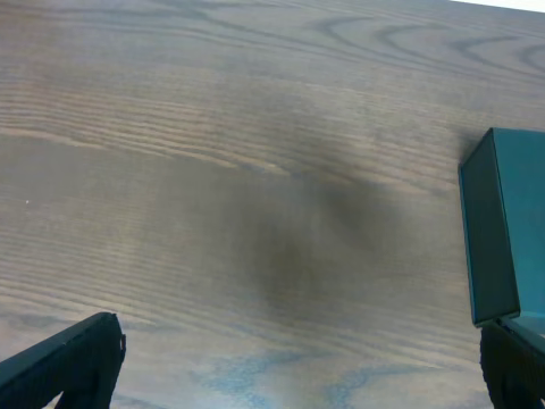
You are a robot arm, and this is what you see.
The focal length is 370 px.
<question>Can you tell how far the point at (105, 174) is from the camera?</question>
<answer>0.432 metres</answer>
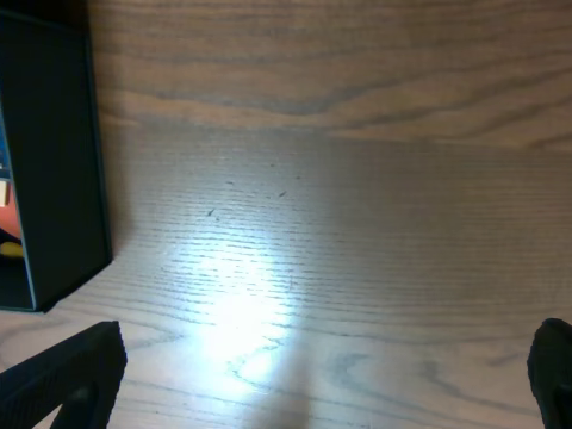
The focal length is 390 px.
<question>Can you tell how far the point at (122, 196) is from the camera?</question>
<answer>0.317 metres</answer>
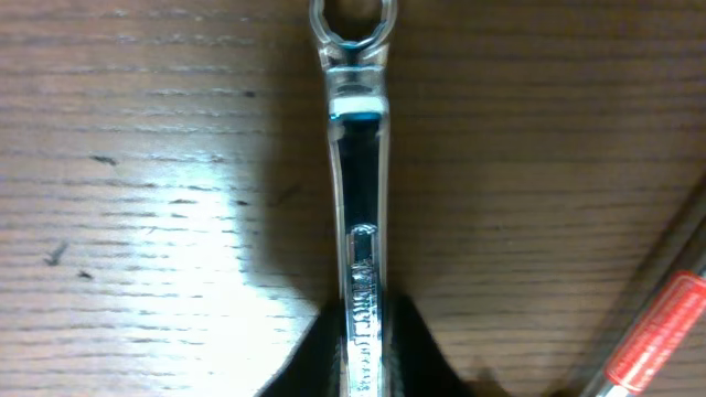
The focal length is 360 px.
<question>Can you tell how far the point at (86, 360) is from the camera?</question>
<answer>0.100 metres</answer>
